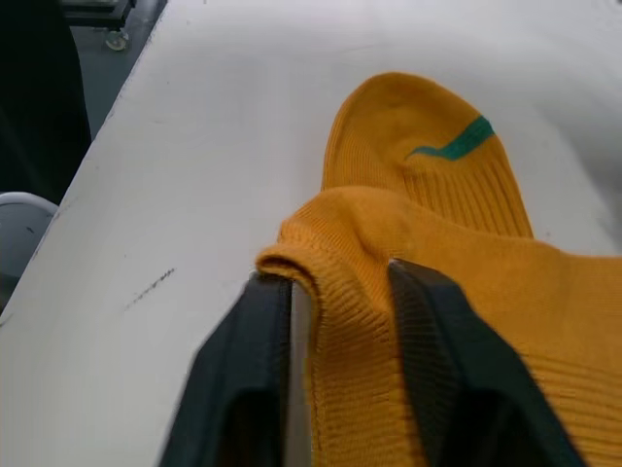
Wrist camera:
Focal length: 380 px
Now find how far point (226, 133) is from point (455, 270). Report lengths in centimeters.
10.9 cm.
Compute the depth of point (581, 343) in camera coordinates. Report lengths in centimeters.
10.5 cm.
How far does point (455, 270) lie from the point of view of this shot (centimeters)?
11.8 cm.
Which of these is closer to the viewer: point (593, 245) or point (388, 225)?
Point (388, 225).
depth from camera for point (321, 392)
Report lengths in centimeters.
8.5 cm.
Report the depth value at point (186, 115). Report lengths in centimeters.
17.3 cm.
